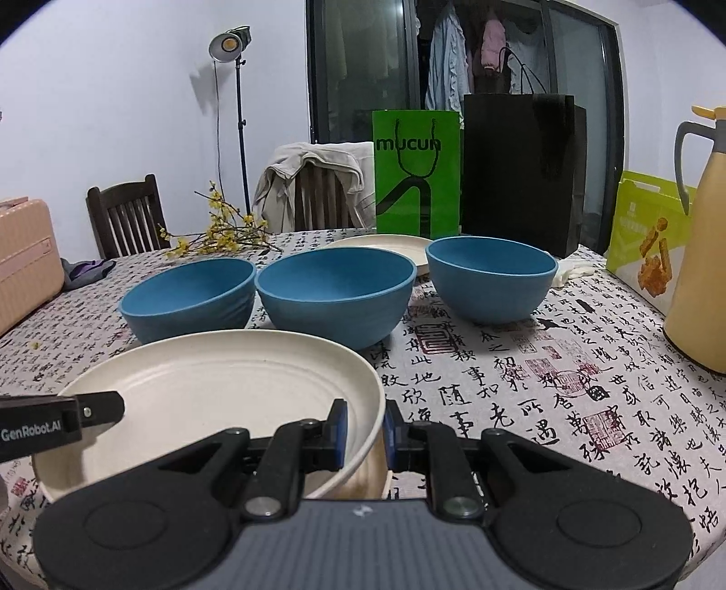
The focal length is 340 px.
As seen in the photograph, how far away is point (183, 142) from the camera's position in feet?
4.572

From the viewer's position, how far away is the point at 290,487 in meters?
0.063

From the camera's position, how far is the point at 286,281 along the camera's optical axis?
35.7 centimetres

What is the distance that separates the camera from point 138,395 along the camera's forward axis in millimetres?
176

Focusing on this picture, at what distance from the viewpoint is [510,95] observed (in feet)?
1.720

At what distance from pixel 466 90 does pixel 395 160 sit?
7.613 feet

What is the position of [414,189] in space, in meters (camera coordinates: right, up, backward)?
(0.104, 0.282, -0.645)

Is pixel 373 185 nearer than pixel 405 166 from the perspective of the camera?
No

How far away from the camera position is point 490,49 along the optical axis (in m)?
1.890

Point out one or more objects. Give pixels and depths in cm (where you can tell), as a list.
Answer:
- cream plate (218, 386): 19.4 cm
- lime box (644, 240): 40.5 cm
- yellow thermos jug (699, 253)

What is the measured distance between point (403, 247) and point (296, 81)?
69.66 inches

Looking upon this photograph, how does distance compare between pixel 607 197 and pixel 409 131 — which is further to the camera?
pixel 607 197

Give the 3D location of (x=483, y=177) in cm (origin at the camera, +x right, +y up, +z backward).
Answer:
(26.2, 33.0, -65.6)

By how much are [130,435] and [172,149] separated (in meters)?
1.696

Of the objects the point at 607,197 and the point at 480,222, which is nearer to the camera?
the point at 480,222

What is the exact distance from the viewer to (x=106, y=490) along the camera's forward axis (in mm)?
48

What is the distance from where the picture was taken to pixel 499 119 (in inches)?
22.27

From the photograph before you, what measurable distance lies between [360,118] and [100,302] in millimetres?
1995
